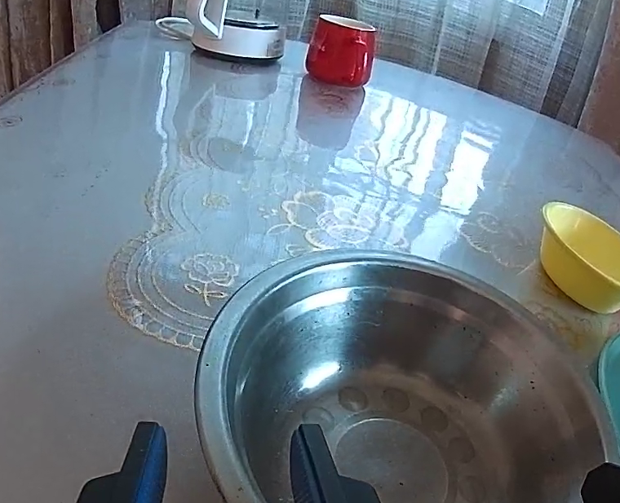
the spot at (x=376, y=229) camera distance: 0.37 meters
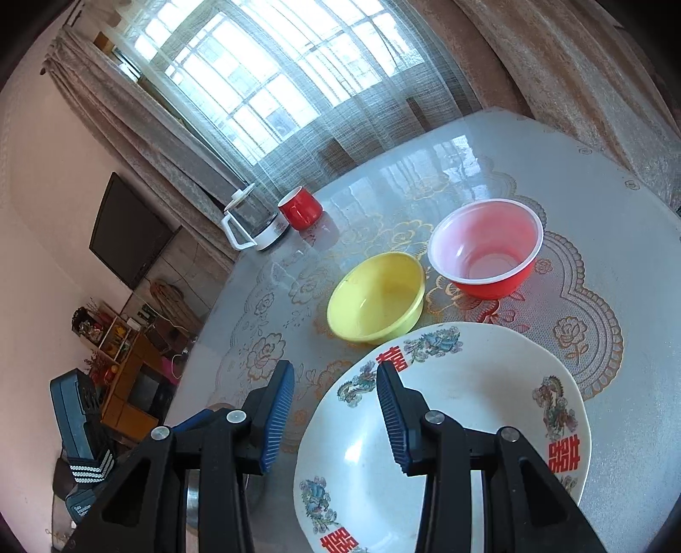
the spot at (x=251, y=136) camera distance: 1.00 meters
